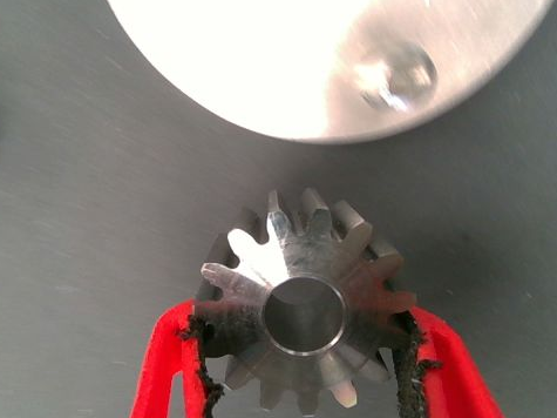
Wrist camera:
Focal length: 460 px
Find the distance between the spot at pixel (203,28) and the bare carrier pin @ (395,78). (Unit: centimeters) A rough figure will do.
6 centimeters
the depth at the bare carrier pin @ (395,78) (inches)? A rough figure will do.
5 inches
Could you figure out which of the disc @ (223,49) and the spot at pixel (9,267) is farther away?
The spot at pixel (9,267)
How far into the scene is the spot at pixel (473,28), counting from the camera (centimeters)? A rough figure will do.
13 centimeters
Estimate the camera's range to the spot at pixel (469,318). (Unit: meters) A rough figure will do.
0.16 meters
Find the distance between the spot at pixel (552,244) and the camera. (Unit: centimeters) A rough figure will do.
15 centimeters
